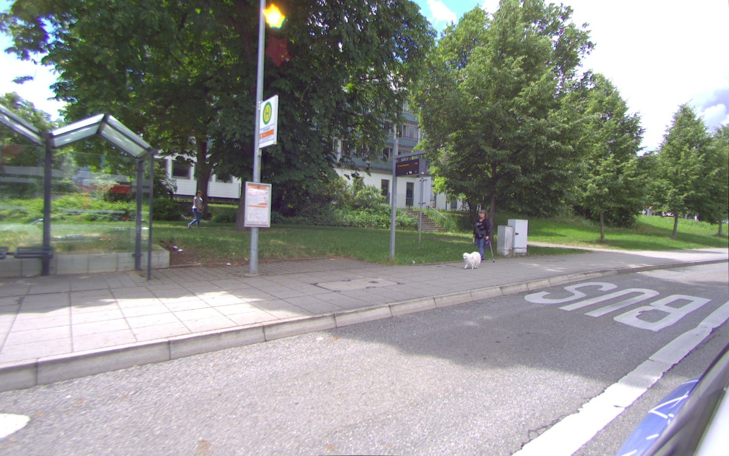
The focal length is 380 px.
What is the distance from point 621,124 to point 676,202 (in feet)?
29.6

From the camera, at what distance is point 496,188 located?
53.9 ft

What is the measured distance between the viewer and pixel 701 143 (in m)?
24.9

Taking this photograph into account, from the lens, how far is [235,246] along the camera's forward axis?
34.1ft

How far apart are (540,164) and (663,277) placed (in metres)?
6.32

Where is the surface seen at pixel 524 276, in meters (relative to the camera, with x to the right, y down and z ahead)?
(3.72, 1.16, 8.52)

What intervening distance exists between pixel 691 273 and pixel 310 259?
37.7 ft

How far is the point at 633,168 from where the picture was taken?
1904 cm

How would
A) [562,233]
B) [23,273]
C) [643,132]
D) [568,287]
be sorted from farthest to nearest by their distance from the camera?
[562,233] > [643,132] > [568,287] > [23,273]

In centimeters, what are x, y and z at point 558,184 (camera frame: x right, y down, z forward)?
(740, -142, 1405)

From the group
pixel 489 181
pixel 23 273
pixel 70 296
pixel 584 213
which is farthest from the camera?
pixel 584 213

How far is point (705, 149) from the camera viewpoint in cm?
2434

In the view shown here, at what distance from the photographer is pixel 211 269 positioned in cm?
831

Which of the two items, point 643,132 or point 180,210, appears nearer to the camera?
point 643,132

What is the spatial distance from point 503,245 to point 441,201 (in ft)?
121

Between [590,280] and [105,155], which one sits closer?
[590,280]

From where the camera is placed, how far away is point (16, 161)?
26.5 metres

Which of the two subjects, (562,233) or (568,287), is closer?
(568,287)

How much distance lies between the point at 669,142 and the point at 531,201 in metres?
18.2

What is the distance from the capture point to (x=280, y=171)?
45.4 feet

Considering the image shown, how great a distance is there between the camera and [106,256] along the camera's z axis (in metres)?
7.75

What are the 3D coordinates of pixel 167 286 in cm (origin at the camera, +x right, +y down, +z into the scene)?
(-327, 103, 642)

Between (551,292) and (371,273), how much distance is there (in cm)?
377
